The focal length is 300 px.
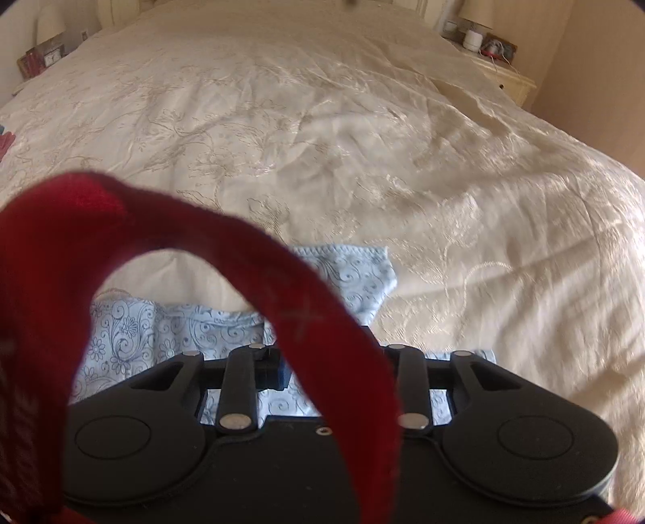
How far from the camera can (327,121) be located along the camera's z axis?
0.375m

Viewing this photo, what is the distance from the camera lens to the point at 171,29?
2.353ft

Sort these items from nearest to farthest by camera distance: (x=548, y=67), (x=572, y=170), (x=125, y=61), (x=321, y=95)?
(x=572, y=170)
(x=321, y=95)
(x=125, y=61)
(x=548, y=67)

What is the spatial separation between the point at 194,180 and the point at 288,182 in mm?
100

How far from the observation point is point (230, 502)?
36 millimetres

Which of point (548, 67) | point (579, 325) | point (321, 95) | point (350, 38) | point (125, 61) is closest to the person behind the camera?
point (579, 325)

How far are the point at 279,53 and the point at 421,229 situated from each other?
1.919 feet

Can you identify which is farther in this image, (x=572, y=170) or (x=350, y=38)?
(x=350, y=38)

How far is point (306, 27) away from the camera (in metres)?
0.770

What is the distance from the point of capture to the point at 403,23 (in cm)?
86.9

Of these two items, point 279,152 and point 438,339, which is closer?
point 438,339

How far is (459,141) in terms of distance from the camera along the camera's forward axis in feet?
1.176

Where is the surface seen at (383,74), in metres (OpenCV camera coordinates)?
(0.118, -0.397, 0.525)

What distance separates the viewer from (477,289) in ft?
0.770

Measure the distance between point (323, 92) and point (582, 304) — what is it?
462 mm

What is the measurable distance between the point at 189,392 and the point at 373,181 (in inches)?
11.15

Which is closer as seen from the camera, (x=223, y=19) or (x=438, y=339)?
(x=438, y=339)

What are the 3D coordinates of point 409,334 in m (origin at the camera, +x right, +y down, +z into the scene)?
(0.062, 0.052, 0.216)

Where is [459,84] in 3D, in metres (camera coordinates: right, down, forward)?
(0.319, -0.437, 0.574)

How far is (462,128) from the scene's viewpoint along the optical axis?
372 mm

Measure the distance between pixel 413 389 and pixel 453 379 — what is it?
2.1cm

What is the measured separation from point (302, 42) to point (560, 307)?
81.4 cm

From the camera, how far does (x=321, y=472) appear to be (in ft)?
0.147
